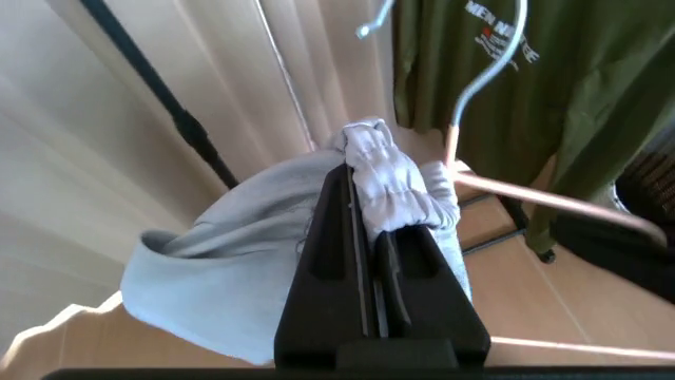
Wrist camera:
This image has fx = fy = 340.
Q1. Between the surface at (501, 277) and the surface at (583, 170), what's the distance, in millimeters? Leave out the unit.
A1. 632

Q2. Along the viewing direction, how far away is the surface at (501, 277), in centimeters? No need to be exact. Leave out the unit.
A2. 114

